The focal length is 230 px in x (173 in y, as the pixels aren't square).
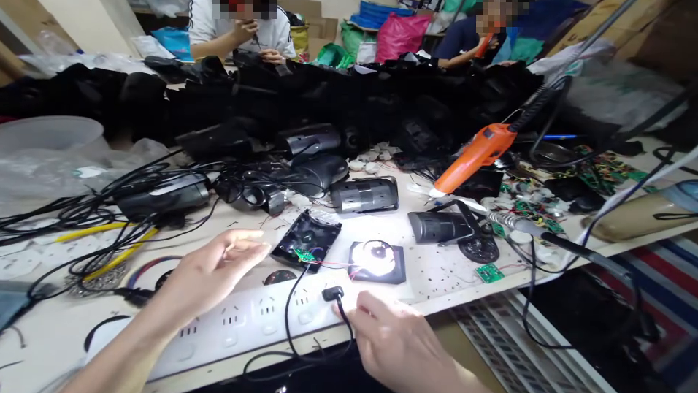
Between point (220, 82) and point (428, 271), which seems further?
point (220, 82)

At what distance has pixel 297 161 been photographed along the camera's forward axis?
0.409m

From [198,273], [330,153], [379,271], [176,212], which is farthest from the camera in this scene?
[330,153]

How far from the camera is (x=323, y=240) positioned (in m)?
0.397

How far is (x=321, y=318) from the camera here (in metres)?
0.307

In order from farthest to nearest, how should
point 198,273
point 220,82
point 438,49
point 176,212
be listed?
point 438,49
point 220,82
point 176,212
point 198,273

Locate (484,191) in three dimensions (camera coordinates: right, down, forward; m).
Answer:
(0.288, -0.015, 0.502)

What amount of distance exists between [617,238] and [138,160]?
0.950 meters

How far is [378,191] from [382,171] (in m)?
0.156

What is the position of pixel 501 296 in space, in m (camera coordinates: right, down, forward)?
(0.452, 0.392, 0.747)

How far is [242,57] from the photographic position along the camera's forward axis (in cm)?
82.2

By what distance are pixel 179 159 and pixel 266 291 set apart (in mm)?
371

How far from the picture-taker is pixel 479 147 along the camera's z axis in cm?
29.9

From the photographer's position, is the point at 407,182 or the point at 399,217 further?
the point at 407,182

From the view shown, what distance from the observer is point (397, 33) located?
5.894 ft

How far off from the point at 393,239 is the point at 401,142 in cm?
31.8

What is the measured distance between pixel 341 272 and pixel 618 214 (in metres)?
0.602

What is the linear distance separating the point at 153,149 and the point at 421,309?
0.569 meters

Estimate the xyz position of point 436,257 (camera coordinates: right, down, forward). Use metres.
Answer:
(0.149, 0.136, 0.416)

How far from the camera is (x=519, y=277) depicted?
409 millimetres

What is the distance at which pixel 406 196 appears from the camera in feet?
1.617

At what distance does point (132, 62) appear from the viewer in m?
0.663

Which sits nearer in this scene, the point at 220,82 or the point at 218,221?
the point at 218,221
